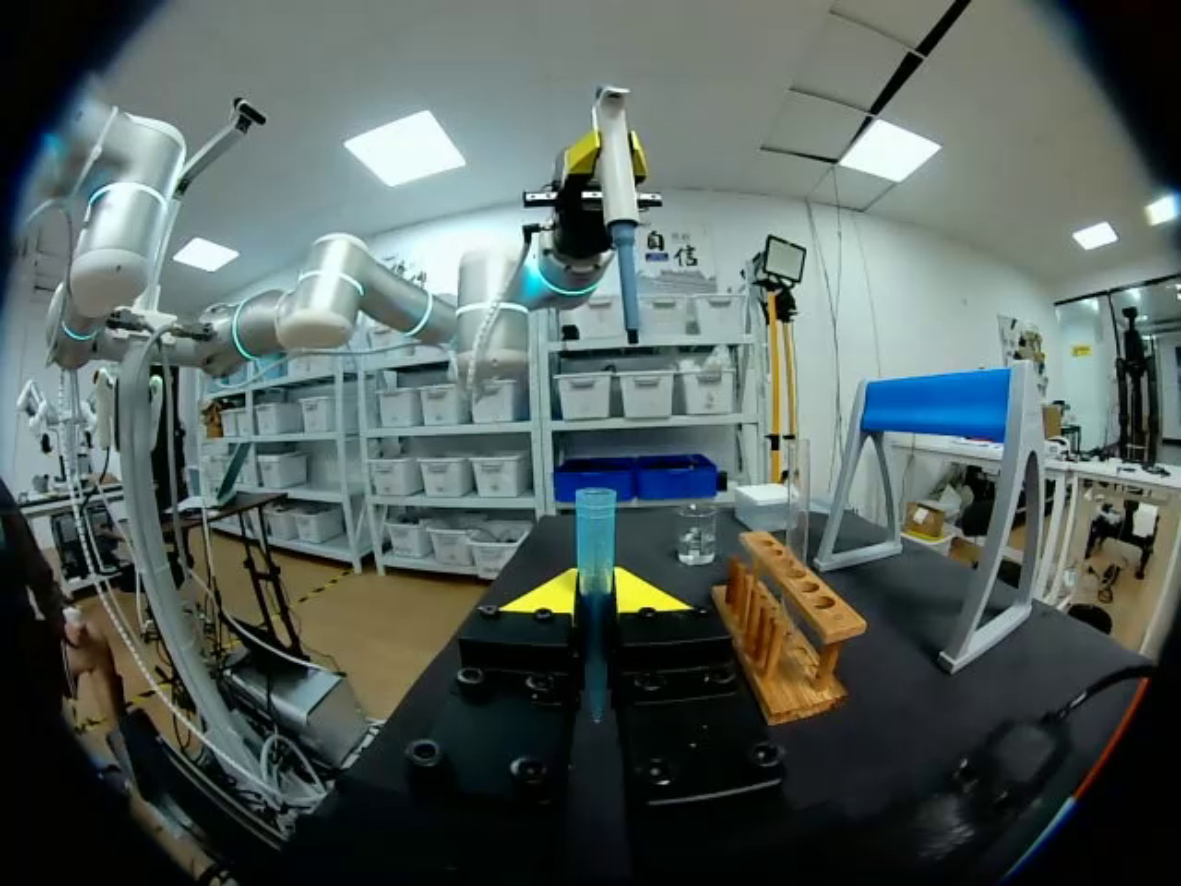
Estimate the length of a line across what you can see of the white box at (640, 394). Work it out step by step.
Actual size: about 24.0 cm
Endpoints: (622, 394), (670, 394)
Size in the image = 670 - 622 = 48 px
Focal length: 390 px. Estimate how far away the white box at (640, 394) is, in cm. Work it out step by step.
Depth = focal length * actual size / size in the image = 390 * 24.0 / 48 = 195.0 cm
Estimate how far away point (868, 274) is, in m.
2.380
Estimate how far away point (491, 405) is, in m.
2.106
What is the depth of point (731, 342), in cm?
193.3
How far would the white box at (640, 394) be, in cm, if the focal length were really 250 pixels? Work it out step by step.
Depth = focal length * actual size / size in the image = 250 * 24.0 / 48 = 125.0 cm
